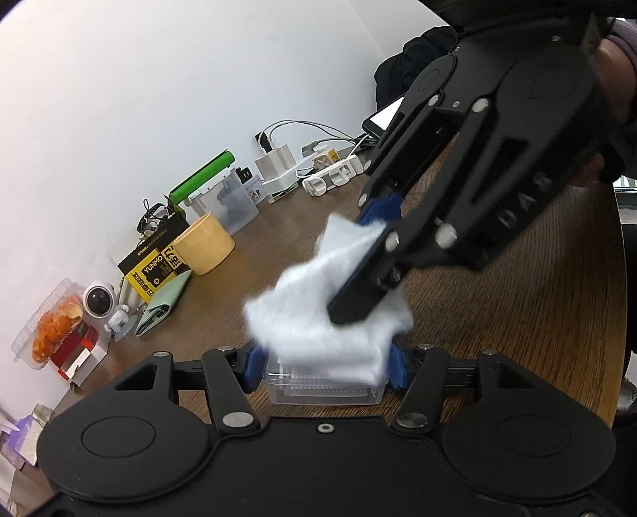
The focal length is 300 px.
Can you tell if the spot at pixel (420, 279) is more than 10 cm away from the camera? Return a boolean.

true

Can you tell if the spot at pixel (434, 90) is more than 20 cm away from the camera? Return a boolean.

false

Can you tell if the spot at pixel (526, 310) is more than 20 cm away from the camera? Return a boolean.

false

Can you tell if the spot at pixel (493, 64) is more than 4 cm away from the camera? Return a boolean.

true

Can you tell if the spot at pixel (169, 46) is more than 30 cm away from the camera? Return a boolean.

true

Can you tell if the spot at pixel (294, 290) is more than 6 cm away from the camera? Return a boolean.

true

